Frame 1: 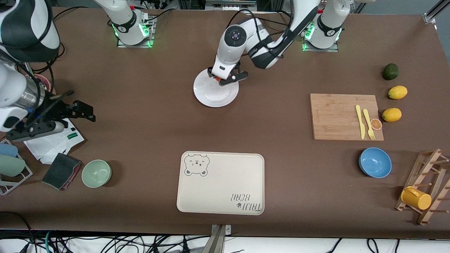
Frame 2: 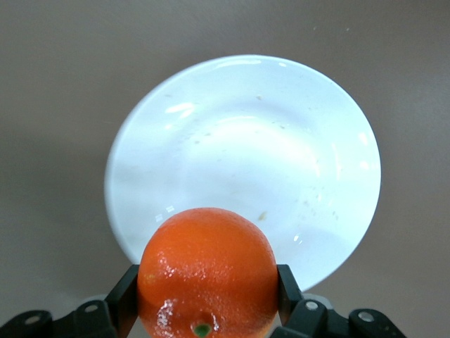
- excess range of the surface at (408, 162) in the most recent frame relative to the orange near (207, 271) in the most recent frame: 13.8 centimetres.
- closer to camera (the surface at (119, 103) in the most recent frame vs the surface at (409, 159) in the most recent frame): The surface at (119, 103) in the most recent frame.
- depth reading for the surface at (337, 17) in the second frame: 21.0 centimetres.
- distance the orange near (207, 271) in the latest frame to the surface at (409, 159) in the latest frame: 23.5 centimetres.
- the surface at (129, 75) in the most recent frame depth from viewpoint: 21.5 centimetres.
